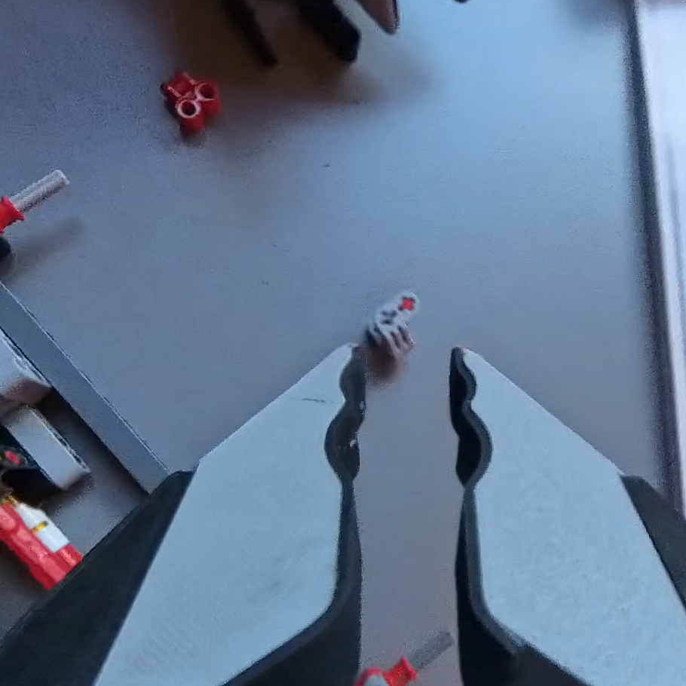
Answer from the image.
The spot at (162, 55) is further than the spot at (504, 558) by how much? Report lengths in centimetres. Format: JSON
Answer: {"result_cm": 13.8}
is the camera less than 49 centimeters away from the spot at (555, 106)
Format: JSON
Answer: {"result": true}
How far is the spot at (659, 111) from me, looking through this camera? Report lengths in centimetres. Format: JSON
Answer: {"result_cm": 22.2}
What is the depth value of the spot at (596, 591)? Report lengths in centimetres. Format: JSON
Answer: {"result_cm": 6.9}
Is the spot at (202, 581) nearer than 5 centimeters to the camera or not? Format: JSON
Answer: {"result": false}
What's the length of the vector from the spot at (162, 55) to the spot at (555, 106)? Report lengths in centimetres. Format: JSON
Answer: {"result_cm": 13.4}
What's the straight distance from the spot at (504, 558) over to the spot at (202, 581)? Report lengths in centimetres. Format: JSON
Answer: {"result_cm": 3.9}
